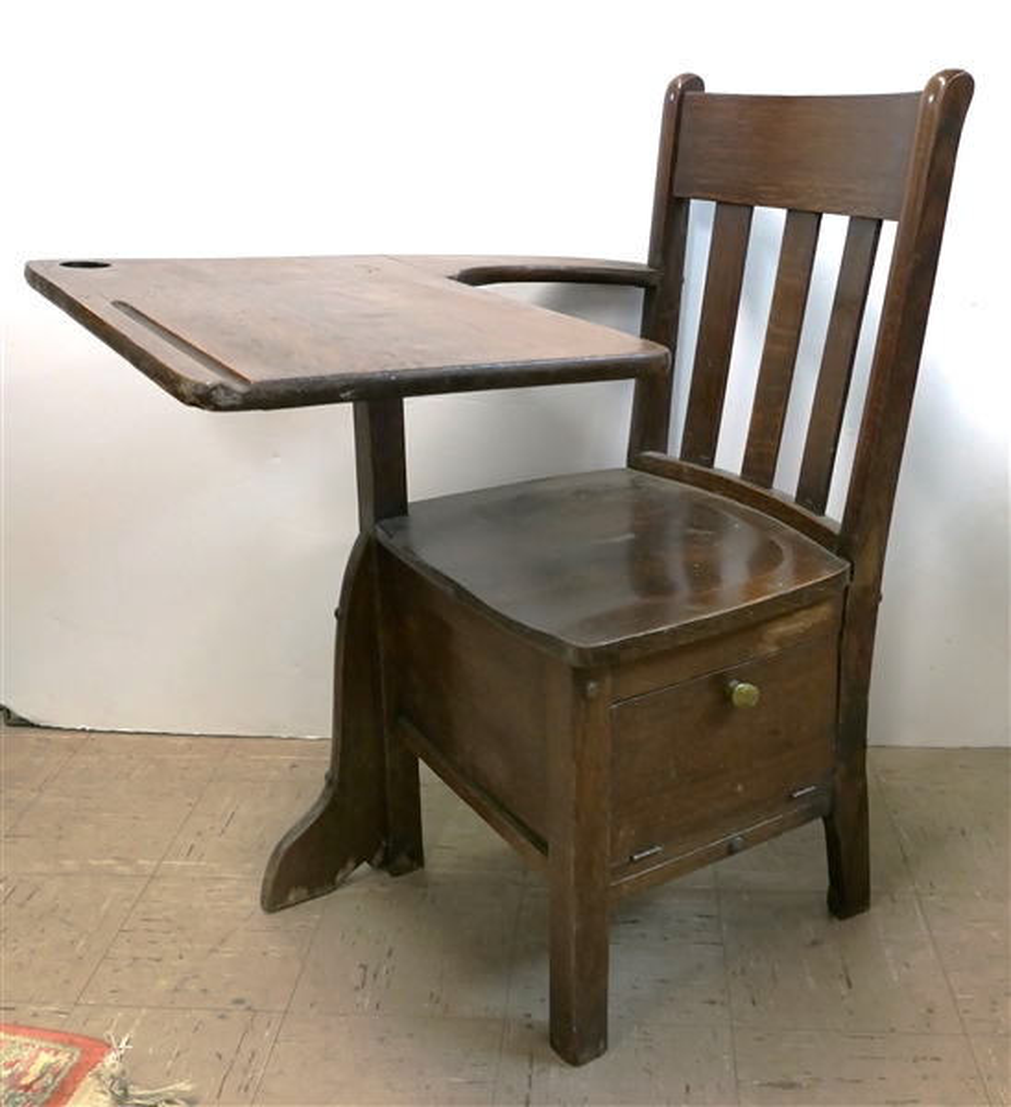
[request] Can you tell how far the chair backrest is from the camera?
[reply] 1.75 m.
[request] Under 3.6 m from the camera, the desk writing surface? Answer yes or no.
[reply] Yes.
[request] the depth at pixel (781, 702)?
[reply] 1.74 m.
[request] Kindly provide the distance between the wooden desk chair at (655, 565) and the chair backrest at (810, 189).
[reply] 0.41 m.
